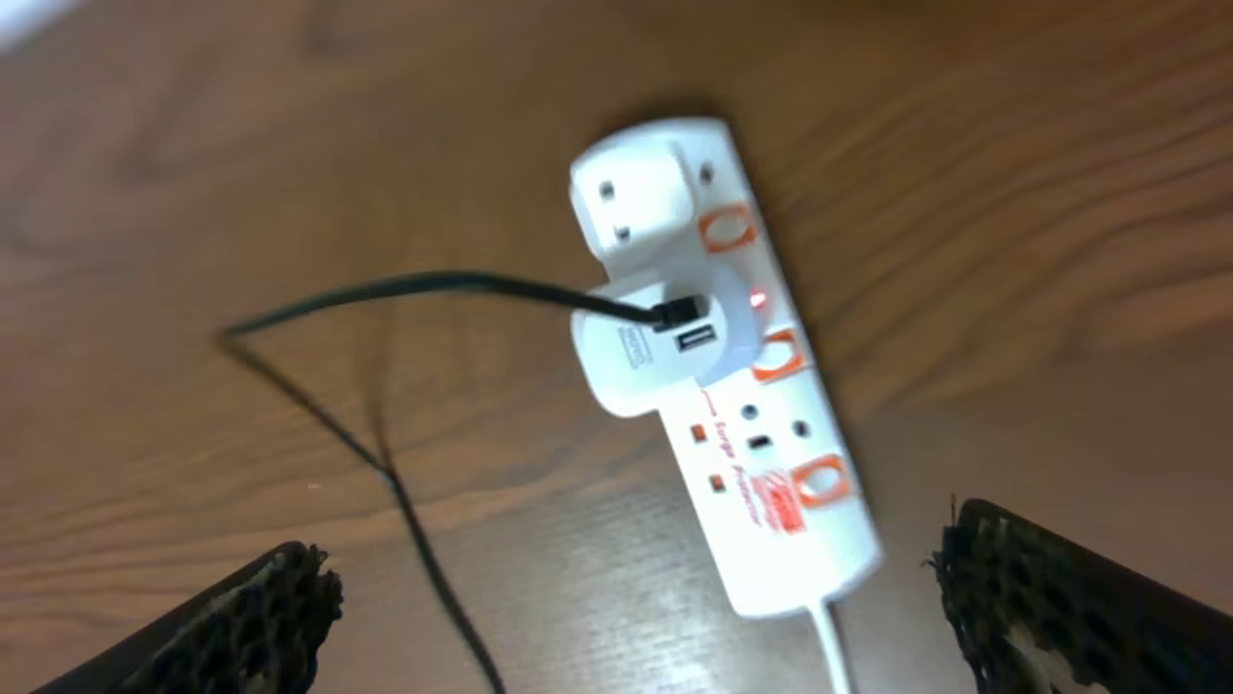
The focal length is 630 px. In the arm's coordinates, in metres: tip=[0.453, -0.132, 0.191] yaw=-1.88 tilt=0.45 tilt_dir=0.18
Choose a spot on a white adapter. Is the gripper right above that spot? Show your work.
White adapter: pixel (721, 373)
Where the gripper would land: (704, 416)
Error right in the picture: about 0.009 m
Error up in the picture: about 0.021 m
Picture right, in the arm's axes = (cos(yaw), sin(yaw)) = (cos(-1.88), sin(-1.88)) = (-0.304, -0.953)
Picture up, in the arm's axes = (-sin(yaw), cos(yaw)) = (0.953, -0.304)
Move = error right * picture right + error up * picture up = 0.009 * (-0.304, -0.953) + 0.021 * (0.953, -0.304) = (0.017, -0.015) m
Goal = tip + move = (0.453, -0.132) + (0.017, -0.015) = (0.470, -0.147) m
Distance to move = sqrt(0.017^2 + (-0.015)^2) = 0.023 m
Lined up (within 0.02 m)? 0.023 >= 0.02, so no
